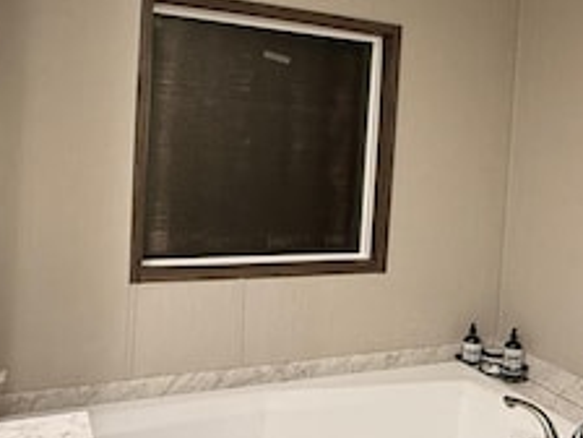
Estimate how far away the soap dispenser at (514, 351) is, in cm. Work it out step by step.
Edges: (511, 327), (517, 382)
Actual span ≈ 21.9 cm
Apparent span = √((517 - 511)² + (382 - 327)²) = 55 px
Focal length ≈ 690 px
Depth = focal length × actual span / apparent span = 690 × 21.9 / 55 = 274.7 cm
